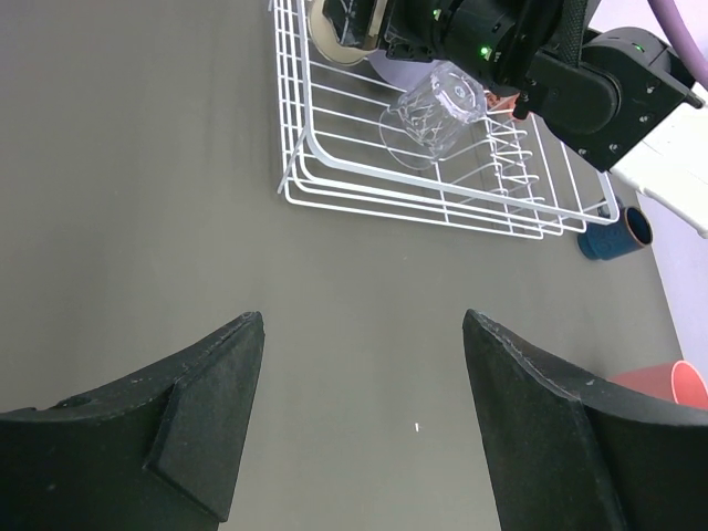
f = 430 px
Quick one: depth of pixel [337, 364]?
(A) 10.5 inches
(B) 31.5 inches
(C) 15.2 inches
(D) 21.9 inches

(C) 15.2 inches

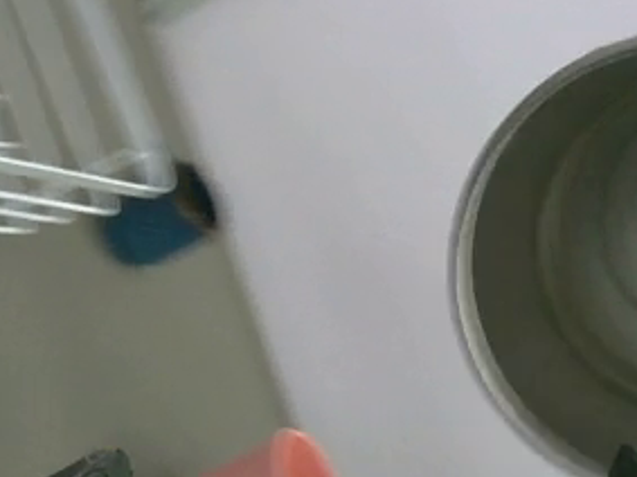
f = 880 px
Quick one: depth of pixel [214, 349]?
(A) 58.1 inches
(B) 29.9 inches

(B) 29.9 inches

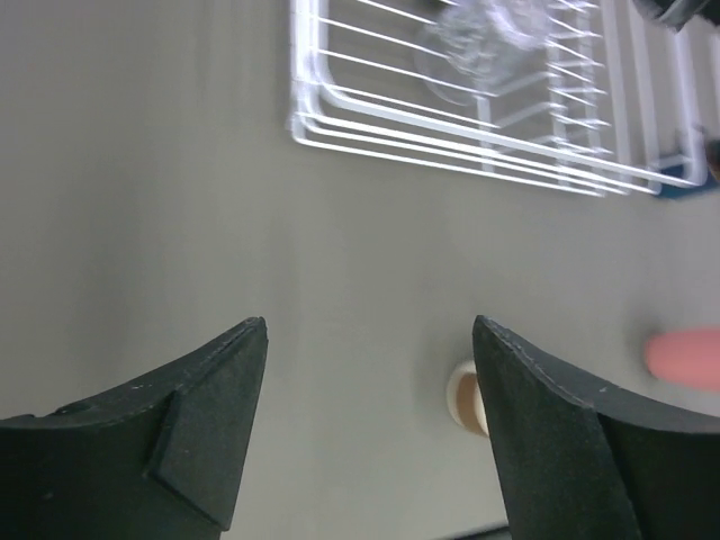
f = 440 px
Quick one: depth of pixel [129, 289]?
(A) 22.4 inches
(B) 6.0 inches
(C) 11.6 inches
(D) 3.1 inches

(C) 11.6 inches

